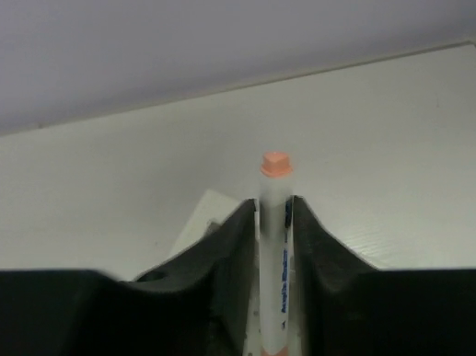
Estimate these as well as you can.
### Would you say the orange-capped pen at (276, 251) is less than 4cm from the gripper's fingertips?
Yes.

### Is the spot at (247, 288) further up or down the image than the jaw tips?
Down.

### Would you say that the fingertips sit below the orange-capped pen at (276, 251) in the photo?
No.

